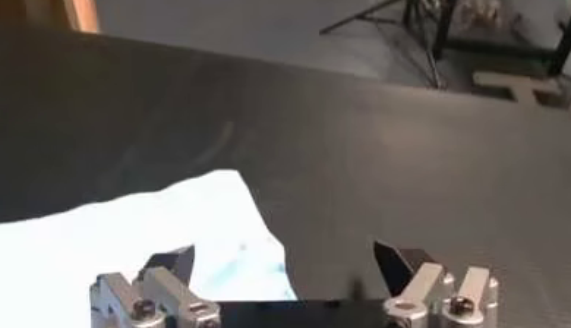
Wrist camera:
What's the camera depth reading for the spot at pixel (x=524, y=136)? Depth: 32.3 centimeters.
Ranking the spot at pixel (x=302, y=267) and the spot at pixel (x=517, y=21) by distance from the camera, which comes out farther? The spot at pixel (x=517, y=21) is more distant.
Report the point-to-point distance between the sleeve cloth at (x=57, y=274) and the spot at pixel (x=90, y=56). Roughly 21.1 centimeters in a straight line.
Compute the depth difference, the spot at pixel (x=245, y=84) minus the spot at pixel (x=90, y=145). Depth difference is 6.0 centimeters.
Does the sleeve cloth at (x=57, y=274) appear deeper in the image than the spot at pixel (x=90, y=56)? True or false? False
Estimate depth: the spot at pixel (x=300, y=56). Its depth is about 204.2 centimeters.
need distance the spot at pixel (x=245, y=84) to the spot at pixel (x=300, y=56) It's about 173.9 centimeters.
